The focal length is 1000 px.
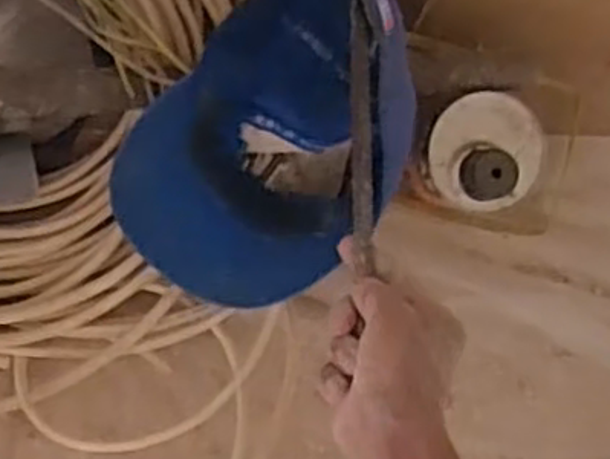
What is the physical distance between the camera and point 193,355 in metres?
0.867

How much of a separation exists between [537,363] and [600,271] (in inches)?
4.04

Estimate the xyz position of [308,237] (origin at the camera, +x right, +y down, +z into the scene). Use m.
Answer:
(0.002, 0.006, 0.768)

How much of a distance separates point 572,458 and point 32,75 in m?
0.607

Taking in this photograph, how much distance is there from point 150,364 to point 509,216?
1.102 feet

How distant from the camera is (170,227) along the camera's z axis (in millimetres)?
745

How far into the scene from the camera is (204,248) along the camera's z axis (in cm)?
75.1

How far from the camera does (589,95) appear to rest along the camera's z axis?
0.925 metres

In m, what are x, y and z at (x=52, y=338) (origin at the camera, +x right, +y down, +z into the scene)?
(-0.208, 0.090, 0.818)

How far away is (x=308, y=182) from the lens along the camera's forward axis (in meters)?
0.788

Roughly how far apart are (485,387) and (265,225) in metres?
0.301

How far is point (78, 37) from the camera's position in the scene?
75.6 cm

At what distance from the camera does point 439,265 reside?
36.88 inches

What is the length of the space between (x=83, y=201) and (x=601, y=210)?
0.475m

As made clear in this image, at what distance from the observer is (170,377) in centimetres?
86.3

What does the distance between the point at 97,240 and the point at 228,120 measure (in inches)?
6.30

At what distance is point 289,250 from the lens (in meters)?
0.766

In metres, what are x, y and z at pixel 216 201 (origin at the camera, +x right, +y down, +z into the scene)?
(-0.067, -0.021, 0.753)
